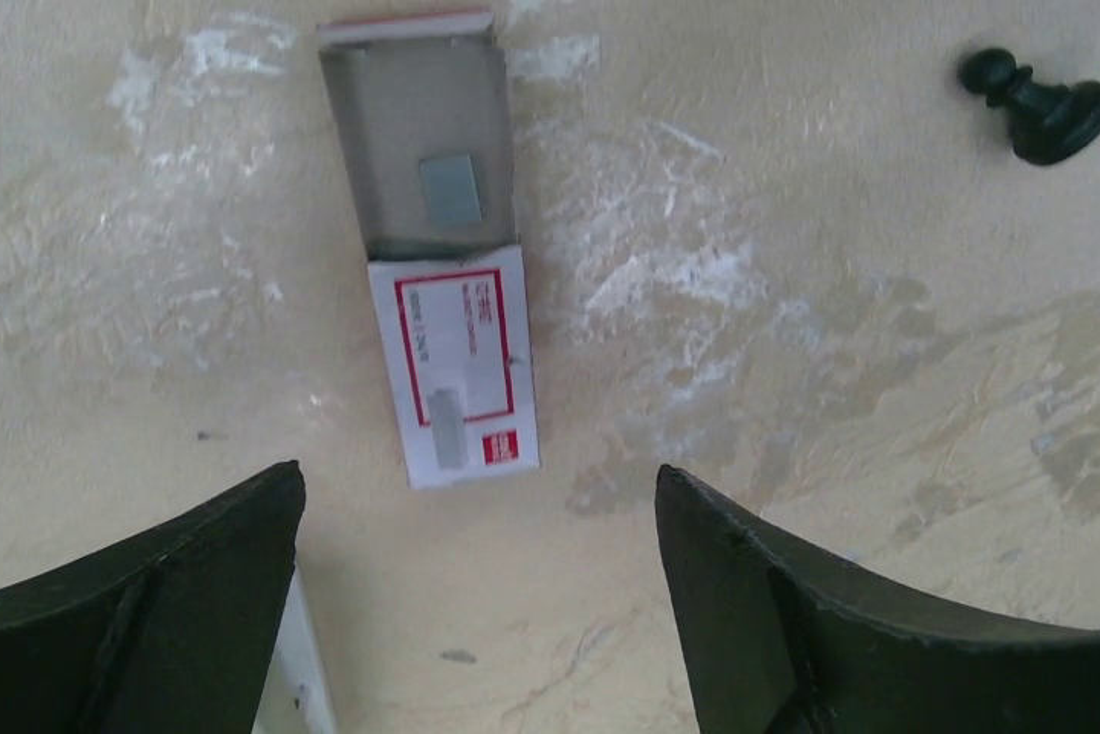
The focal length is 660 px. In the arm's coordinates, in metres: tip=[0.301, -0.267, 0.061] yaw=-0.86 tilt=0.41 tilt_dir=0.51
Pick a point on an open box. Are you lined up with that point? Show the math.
Open box: pixel (460, 367)
Where the gripper would land: (472, 406)
Error right in the picture ≈ -0.003 m
Error up in the picture ≈ 0.012 m
Picture right, in the arm's axes = (cos(yaw), sin(yaw)) = (cos(-0.86), sin(-0.86)) = (0.652, -0.758)
Picture up, in the arm's axes = (-sin(yaw), cos(yaw)) = (0.758, 0.652)
Move = error right · picture right + error up · picture up = -0.003 · (0.652, -0.758) + 0.012 · (0.758, 0.652) = (0.007, 0.010) m
Goal = tip + move = (0.301, -0.267) + (0.007, 0.010) = (0.308, -0.257) m
Length of the move = √(0.007² + 0.010²) = 0.012 m
Lined up (within 0.02 m)? 0.012 < 0.02, so yes
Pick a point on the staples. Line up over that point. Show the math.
Staples: pixel (449, 191)
Where the gripper would land: (472, 406)
Error right in the picture ≈ -0.005 m
Error up in the picture ≈ 0.057 m
Picture right, in the arm's axes = (cos(yaw), sin(yaw)) = (cos(-0.86), sin(-0.86)) = (0.652, -0.758)
Picture up, in the arm's axes = (-sin(yaw), cos(yaw)) = (0.758, 0.652)
Move = error right · picture right + error up · picture up = -0.005 · (0.652, -0.758) + 0.057 · (0.758, 0.652) = (0.040, 0.041) m
Goal = tip + move = (0.301, -0.267) + (0.040, 0.041) = (0.341, -0.226) m
Length of the move = √(0.040² + 0.041²) = 0.057 m
Lined up already (within 0.02 m)? 0.057 ≥ 0.02, so no
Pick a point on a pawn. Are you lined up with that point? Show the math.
Pawn: pixel (1041, 104)
Where the gripper would land: (472, 406)
Error right in the picture ≈ 0.138 m
Error up in the picture ≈ 0.078 m
Picture right, in the arm's axes = (cos(yaw), sin(yaw)) = (cos(-0.86), sin(-0.86)) = (0.652, -0.758)
Picture up, in the arm's axes = (-sin(yaw), cos(yaw)) = (0.758, 0.652)
Move = error right · picture right + error up · picture up = 0.138 · (0.652, -0.758) + 0.078 · (0.758, 0.652) = (0.149, -0.054) m
Goal = tip + move = (0.301, -0.267) + (0.149, -0.054) = (0.450, -0.321) m
Length of the move = √(0.149² + (-0.054)²) = 0.158 m
Lined up (within 0.02 m)? 0.158 ≥ 0.02, so no
